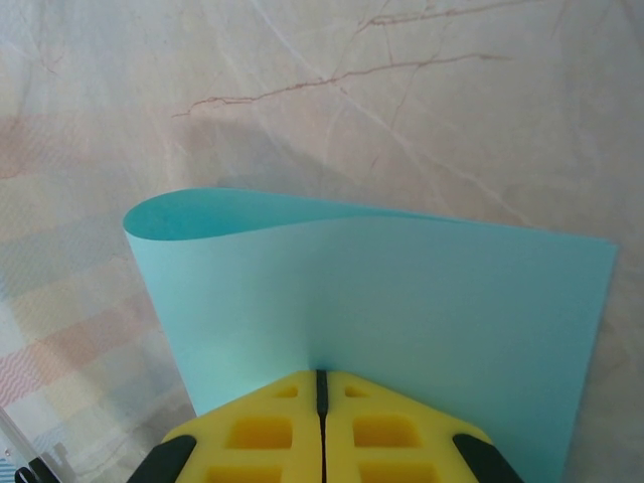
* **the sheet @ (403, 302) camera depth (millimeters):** 71
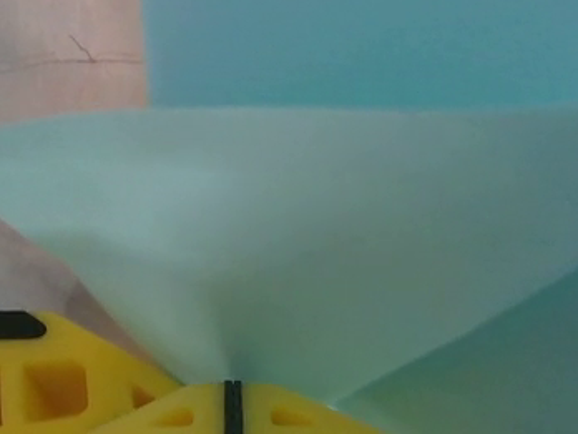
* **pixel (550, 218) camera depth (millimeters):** 72
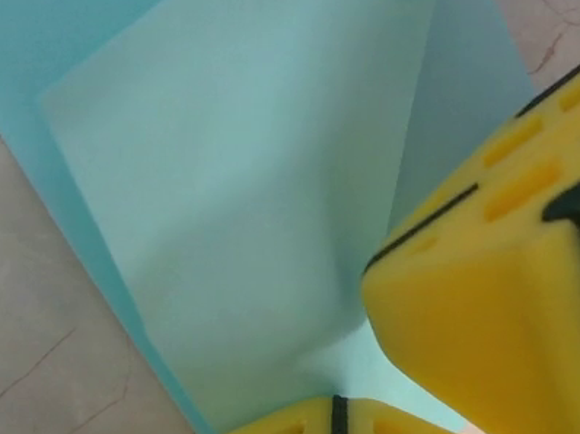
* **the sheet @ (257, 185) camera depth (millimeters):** 92
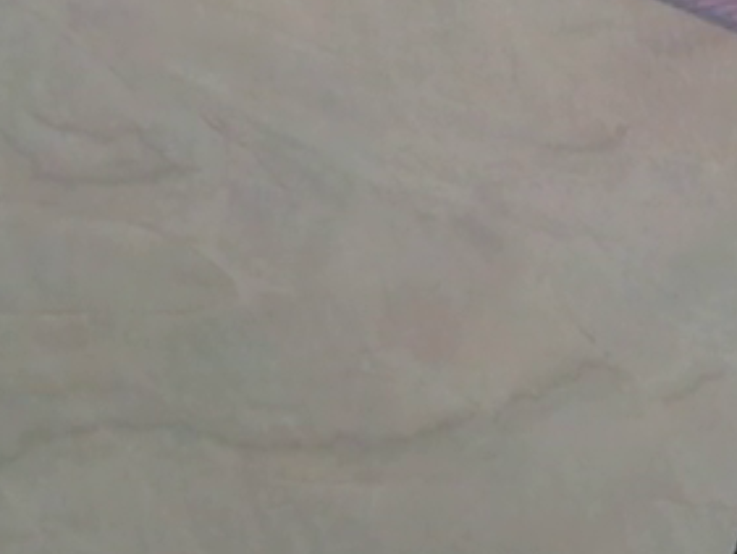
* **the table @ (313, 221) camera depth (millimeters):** 442
